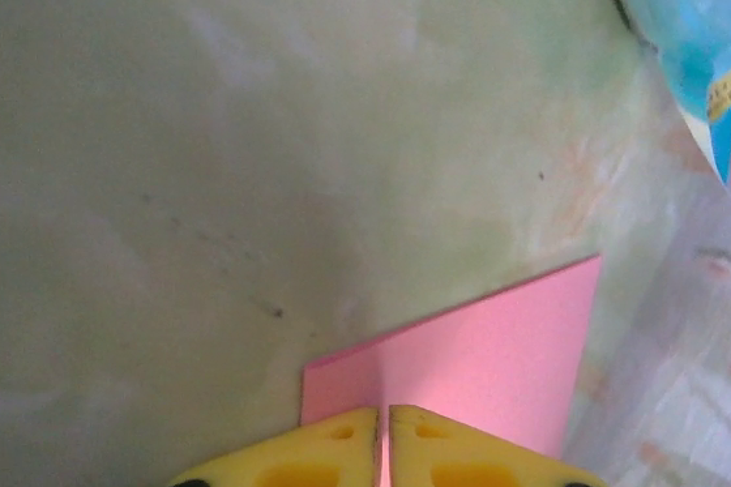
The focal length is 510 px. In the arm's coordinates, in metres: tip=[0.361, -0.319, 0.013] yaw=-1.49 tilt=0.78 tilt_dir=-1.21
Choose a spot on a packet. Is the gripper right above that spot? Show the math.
Packet: at (684, 16)
Spot straight below the gripper: (383, 397)
Offset right in the image: about 0.057 m
Offset up in the image: about 0.069 m
Image right, in the arm's axes = (cos(yaw), sin(yaw)) = (cos(-1.49), sin(-1.49)) = (0.081, -0.997)
Image up, in the arm's axes = (-sin(yaw), cos(yaw)) = (0.997, 0.081)
Move = offset right * image right + offset up * image up = 0.057 * (0.081, -0.997) + 0.069 * (0.997, 0.081) = (0.073, -0.051) m
Goal = tip + move = (0.361, -0.319) + (0.073, -0.051) = (0.434, -0.370) m
Length of the move = sqrt(0.073^2 + (-0.051)^2) = 0.089 m
Lined up (within 0.02 m)? 0.089 >= 0.02, so no
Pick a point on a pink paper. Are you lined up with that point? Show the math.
Pink paper: at (482, 342)
Spot straight below the gripper: (383, 397)
Offset right in the image: about 0.027 m
Offset up in the image: about 0.003 m
Image right, in the arm's axes = (cos(yaw), sin(yaw)) = (cos(-1.49), sin(-1.49)) = (0.081, -0.997)
Image up, in the arm's axes = (-sin(yaw), cos(yaw)) = (0.997, 0.081)
Move = offset right * image right + offset up * image up = 0.027 * (0.081, -0.997) + 0.003 * (0.997, 0.081) = (0.005, -0.027) m
Goal = tip + move = (0.361, -0.319) + (0.005, -0.027) = (0.366, -0.346) m
Length of the move = sqrt(0.005^2 + (-0.027)^2) = 0.027 m
Lined up (within 0.02 m)? 0.027 >= 0.02, so no
